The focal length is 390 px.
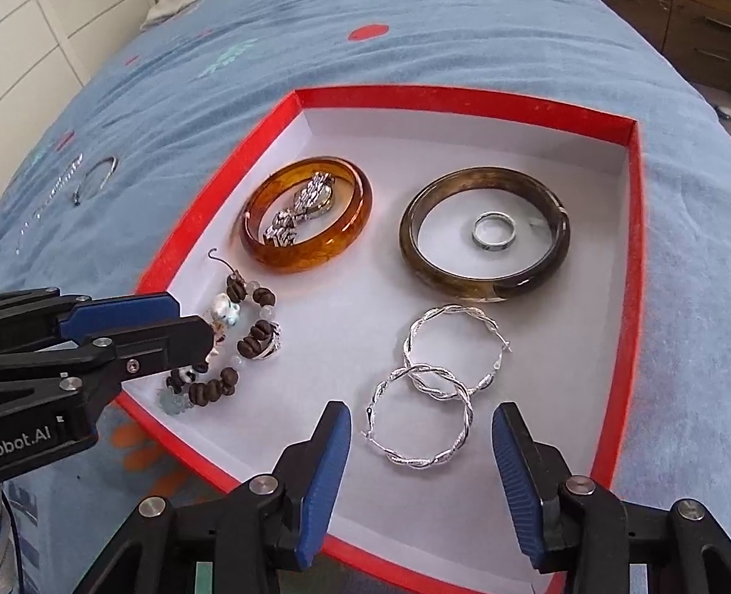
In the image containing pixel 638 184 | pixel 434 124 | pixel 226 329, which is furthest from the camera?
pixel 434 124

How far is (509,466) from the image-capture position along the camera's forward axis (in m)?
0.09

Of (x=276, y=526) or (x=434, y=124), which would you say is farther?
(x=434, y=124)

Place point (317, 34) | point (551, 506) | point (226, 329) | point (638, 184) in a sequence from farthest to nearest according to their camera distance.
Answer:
point (317, 34)
point (226, 329)
point (638, 184)
point (551, 506)

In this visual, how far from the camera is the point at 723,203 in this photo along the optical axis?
0.14 metres

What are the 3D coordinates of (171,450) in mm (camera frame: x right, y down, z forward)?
(-73, 54, 121)

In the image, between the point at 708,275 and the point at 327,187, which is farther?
the point at 327,187

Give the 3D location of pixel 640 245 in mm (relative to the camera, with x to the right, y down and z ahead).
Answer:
(92, -19, 106)

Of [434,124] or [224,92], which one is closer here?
[434,124]

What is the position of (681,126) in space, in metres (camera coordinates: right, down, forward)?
(0.216, -0.126, 0.184)

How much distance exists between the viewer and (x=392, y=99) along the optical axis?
0.20m

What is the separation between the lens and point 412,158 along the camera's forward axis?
0.21 metres

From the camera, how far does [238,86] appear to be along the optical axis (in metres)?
0.34

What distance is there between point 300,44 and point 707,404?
0.47 meters

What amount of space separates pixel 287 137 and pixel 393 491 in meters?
0.21

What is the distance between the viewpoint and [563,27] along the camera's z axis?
28.8 cm

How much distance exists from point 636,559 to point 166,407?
0.20 m

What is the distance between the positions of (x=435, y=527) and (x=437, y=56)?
1.048 ft

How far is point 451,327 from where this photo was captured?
152mm

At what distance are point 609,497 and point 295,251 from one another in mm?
161

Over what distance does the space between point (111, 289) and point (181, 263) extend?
0.09 metres

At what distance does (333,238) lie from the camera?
0.18 m

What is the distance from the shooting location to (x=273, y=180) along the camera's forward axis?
0.22m
